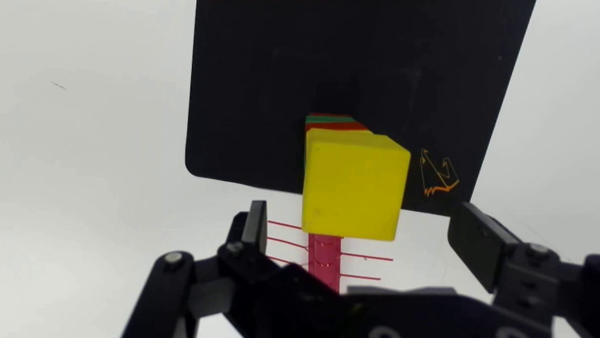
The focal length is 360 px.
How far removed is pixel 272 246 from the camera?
1.570ft

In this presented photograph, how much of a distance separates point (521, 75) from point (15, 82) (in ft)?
1.955

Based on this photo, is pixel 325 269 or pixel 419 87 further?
pixel 325 269

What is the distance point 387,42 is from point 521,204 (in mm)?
263

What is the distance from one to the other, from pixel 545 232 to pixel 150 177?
0.511m

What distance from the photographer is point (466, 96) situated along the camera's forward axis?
42.1cm

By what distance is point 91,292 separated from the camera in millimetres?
503

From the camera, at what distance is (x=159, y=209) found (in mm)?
467

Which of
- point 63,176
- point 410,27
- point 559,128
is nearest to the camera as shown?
point 410,27

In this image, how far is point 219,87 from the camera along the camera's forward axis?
423 millimetres

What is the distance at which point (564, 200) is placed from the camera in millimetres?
453

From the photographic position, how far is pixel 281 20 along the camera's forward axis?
1.323 ft

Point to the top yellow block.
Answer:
(355,184)

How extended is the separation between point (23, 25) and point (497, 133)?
0.569m

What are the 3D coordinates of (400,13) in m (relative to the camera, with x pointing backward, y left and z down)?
(-0.399, -0.110, -0.172)

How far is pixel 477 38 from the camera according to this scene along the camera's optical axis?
405mm

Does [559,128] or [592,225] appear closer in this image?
[559,128]

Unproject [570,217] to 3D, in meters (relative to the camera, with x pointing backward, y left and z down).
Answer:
(-0.458, -0.342, 0.061)
